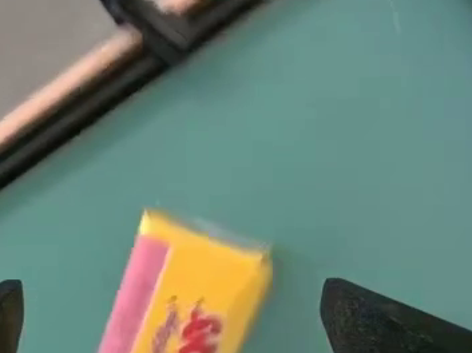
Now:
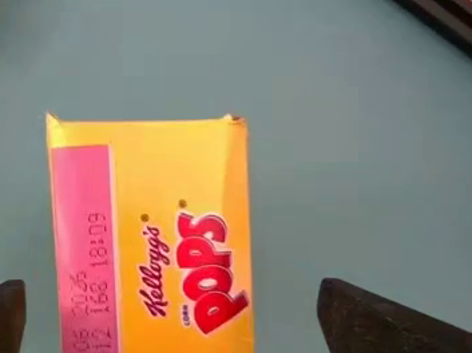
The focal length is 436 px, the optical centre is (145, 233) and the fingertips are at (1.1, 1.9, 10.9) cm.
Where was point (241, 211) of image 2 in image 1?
[239, 322]
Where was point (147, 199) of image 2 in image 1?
[180, 288]
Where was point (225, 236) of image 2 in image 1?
[219, 333]
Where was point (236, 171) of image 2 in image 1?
[246, 296]
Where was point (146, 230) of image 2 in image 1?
[171, 306]
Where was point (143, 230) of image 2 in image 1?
[169, 305]
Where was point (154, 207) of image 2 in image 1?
[182, 294]
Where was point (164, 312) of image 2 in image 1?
out of view
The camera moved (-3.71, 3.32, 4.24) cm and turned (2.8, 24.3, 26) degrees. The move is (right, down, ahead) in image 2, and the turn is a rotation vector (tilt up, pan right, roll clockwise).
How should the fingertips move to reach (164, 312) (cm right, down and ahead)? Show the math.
Same point in image 1: out of view, so can't triangulate
Depth by eye ≈ 10.3 cm
Right of the camera = (x - centre x) * depth / focal length = (164 - 145) * 10.3 / 436 = 0.4 cm
Down from the camera = (y - centre y) * depth / focal length = (312 - 233) * 10.3 / 436 = 1.9 cm
Offset = (right, down, depth) - fingertips = (0.4, 1.9, 10.3) - (1.1, 1.9, 10.9) = (-0.7, 0.0, -0.6) cm
Is that point where the fingertips would close? yes
